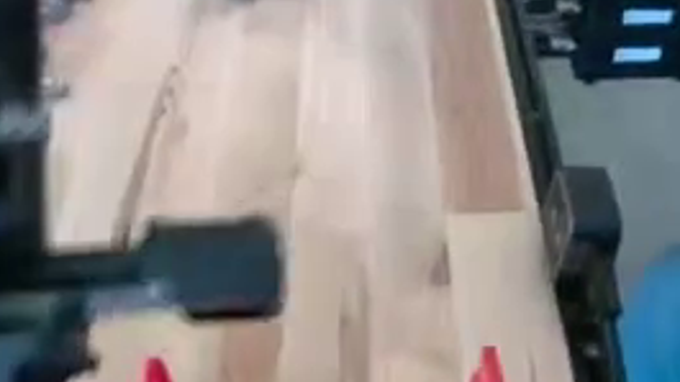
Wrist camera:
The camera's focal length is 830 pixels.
Point column 578, row 290 appears at a camera distance of 41 centimetres.
The estimated depth of point column 535, row 214 from the camera is 47 centimetres.
When point column 470, row 1 and point column 286, row 147 are compared by camera distance, the farther is point column 470, row 1.
In camera coordinates, point column 545, row 44 has a depth of 84 centimetres.
The distance separating point column 488, row 134 and point column 545, row 44 is roughly 35 centimetres.
The estimated depth of point column 488, row 134 from the camera is 53 centimetres.
